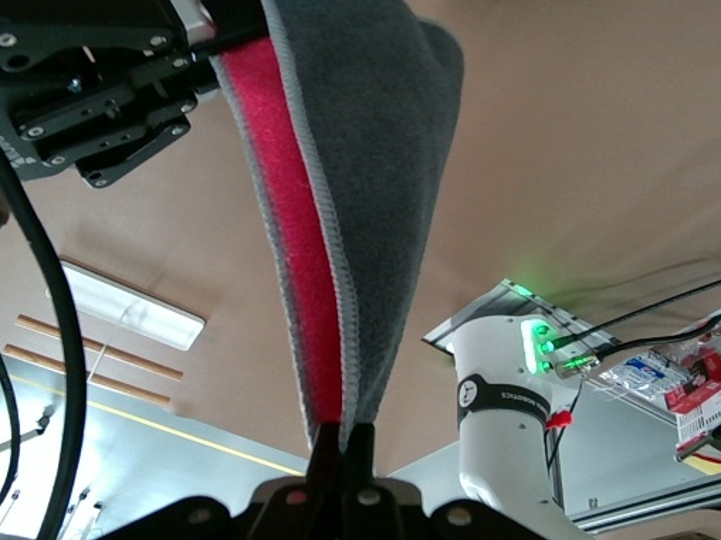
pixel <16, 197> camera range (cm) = 21.7
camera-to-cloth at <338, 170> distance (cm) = 17.2
